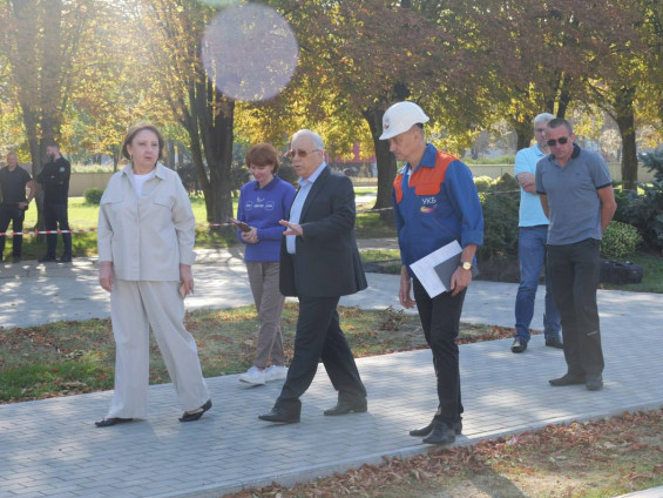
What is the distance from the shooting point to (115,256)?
6745mm

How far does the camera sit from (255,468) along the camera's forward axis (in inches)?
223

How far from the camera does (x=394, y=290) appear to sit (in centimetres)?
1488

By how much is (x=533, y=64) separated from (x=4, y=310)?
17.1m

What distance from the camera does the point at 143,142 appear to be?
6.74m

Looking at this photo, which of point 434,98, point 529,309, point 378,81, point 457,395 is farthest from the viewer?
point 434,98

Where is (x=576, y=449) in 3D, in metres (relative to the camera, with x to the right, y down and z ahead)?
(1.50, 1.22, 6.23)

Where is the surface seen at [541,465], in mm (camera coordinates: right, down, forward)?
(1211, 1248, 5890)

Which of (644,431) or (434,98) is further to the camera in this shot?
(434,98)

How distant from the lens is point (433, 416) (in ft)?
22.4

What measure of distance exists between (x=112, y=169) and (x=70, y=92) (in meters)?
45.7

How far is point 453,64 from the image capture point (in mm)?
24490

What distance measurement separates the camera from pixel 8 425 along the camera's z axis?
684 centimetres

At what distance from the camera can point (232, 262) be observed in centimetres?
1986

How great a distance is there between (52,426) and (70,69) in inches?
644

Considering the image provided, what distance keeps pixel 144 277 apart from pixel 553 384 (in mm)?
3367

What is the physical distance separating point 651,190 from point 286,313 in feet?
33.0

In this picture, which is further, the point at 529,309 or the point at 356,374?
the point at 529,309

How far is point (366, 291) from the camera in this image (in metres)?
14.8

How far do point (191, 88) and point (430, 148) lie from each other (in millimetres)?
20575

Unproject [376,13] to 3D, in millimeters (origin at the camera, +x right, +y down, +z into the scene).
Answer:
(1028, -5424, 23555)

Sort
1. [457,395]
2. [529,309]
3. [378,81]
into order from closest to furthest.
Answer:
[457,395]
[529,309]
[378,81]

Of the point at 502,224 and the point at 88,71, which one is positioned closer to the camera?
the point at 502,224
